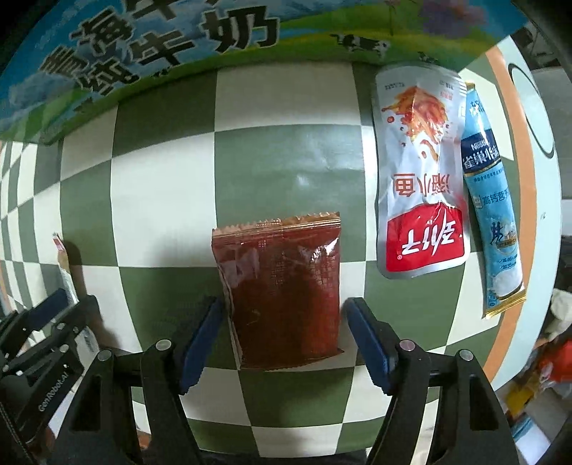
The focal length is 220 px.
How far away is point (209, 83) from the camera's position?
0.219 feet

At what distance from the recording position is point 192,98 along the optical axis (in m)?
0.068

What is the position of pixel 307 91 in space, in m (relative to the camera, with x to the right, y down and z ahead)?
(0.008, -0.055, 0.067)

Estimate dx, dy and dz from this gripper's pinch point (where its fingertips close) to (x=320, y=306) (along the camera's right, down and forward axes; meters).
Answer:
(0.012, -0.013, -0.051)

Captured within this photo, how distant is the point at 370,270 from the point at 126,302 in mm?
112

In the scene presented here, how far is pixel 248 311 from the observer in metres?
0.077

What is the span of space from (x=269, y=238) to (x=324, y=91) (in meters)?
0.059

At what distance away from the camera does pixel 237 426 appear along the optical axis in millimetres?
99

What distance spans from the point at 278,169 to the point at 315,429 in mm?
143

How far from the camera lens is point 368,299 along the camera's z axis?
0.268ft

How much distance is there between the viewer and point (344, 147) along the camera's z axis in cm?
7.2

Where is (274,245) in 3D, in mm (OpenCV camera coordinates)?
(-3, 1, 74)

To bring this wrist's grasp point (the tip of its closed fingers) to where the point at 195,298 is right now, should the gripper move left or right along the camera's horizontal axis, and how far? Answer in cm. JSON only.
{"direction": "left", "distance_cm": 3.7}

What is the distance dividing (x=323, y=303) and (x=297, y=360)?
2.9cm

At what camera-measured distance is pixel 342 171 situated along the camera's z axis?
0.073 meters

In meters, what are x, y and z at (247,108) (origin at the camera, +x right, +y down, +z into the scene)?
(-0.013, -0.048, 0.069)

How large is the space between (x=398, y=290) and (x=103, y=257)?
0.135 metres

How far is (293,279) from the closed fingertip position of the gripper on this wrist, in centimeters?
5.8

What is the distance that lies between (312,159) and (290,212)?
0.80 inches

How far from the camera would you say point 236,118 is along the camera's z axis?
0.070m

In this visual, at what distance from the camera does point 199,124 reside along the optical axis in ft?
0.231

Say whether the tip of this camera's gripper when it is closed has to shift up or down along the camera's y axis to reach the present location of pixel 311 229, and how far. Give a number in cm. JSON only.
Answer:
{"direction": "up", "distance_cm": 4.1}
